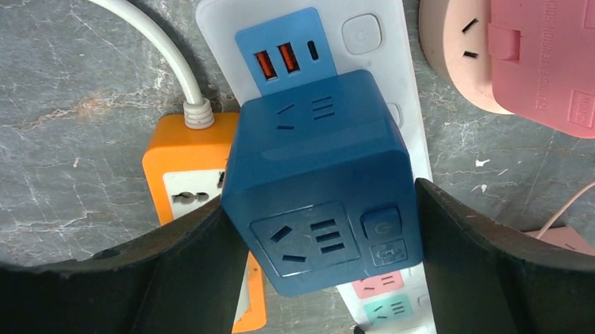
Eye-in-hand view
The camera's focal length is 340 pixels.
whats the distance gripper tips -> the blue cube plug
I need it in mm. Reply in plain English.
The separation between the fingertips and the blue cube plug measures 41 millimeters.

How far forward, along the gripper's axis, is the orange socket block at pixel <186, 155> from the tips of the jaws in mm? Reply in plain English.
Along the tool axis, the orange socket block at pixel <186, 155> sits beyond the tool tip by 16 millimeters.

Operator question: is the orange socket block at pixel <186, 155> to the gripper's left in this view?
Yep.

